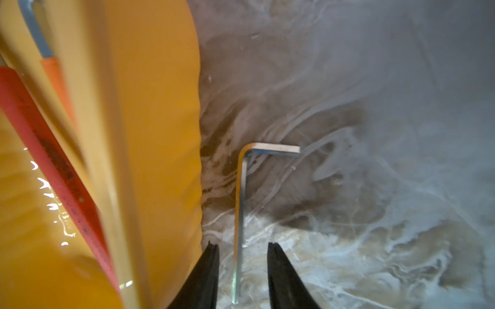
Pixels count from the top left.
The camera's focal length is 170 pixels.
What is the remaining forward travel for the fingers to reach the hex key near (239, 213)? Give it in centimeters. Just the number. 2.2
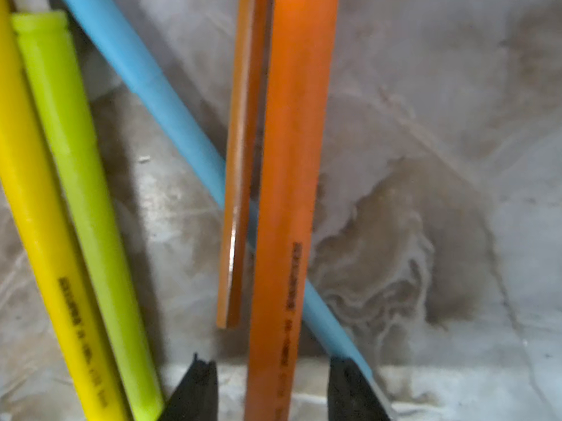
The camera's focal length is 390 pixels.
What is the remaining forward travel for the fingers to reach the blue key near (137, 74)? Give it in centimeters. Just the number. 0.8
